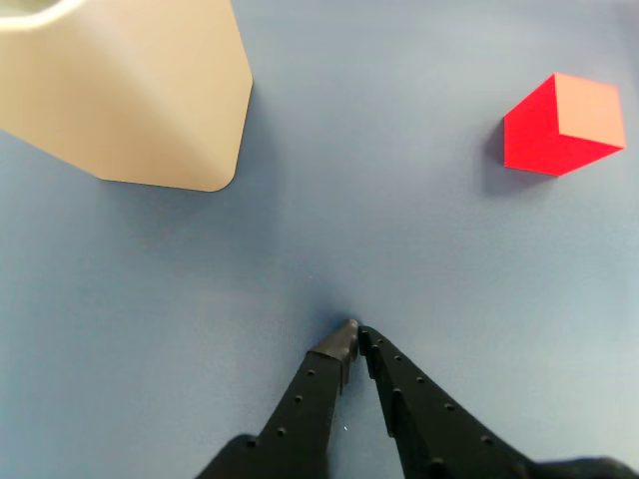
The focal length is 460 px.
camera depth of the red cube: 109 millimeters.
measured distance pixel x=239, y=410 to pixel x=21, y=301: 107 millimeters.
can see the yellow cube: No.
